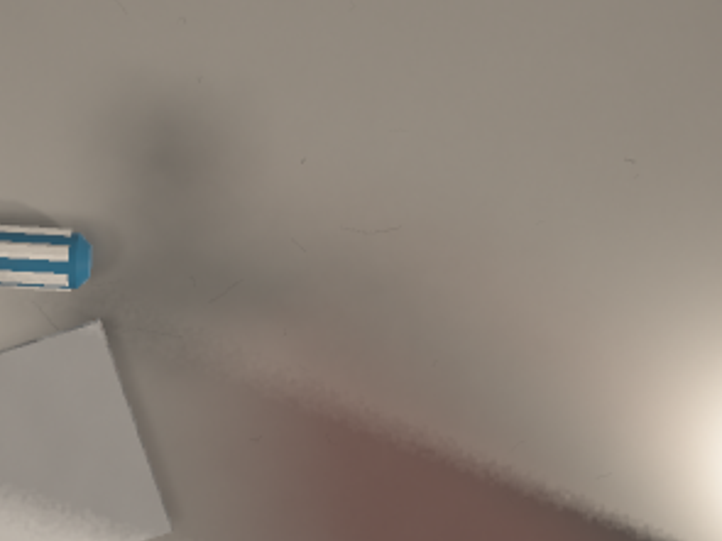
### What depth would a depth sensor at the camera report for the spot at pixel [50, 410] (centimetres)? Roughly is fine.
The spot at pixel [50, 410] lies at roughly 22 cm from the camera.

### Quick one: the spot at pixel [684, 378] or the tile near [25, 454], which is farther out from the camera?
Of the tile near [25, 454] and the spot at pixel [684, 378], the one farther from the camera is the spot at pixel [684, 378].

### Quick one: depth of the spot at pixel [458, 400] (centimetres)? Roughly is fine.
From where the picture was taken, the spot at pixel [458, 400] is about 25 cm away.

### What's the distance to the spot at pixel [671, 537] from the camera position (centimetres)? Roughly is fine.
The distance between the camera and the spot at pixel [671, 537] comes out to 28 cm.

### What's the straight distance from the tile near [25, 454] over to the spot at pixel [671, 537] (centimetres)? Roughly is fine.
The estimated distance from the spot at pixel [671, 537] to the tile near [25, 454] is 20 cm.

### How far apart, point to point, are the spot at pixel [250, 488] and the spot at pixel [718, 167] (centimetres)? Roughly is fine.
The spot at pixel [718, 167] lies at a distance from the spot at pixel [250, 488] of about 16 cm.

